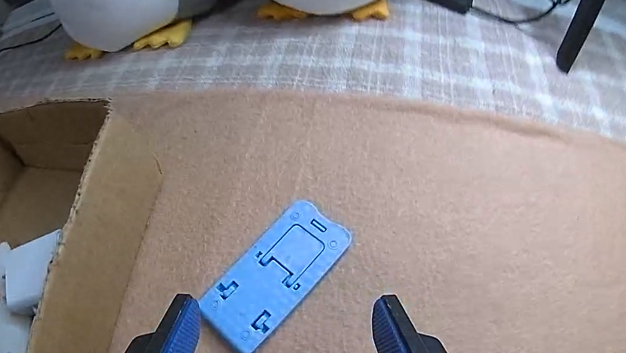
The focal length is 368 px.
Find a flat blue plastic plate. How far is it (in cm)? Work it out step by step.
Position in the image: (279, 275)
Opposite edges: (218, 334), (329, 220)
Apparent size = sqrt((329 - 218)^2 + (334 - 220)^2) = 159 px
Physical size: about 7.5 cm
Depth = focal length * physical size / apparent size = 368 * 7.5 / 159 = 17.4 cm
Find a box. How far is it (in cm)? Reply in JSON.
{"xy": [104, 222], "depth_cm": 15.7}
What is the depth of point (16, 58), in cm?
37.4
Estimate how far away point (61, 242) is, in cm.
13.0
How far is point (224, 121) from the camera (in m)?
0.226
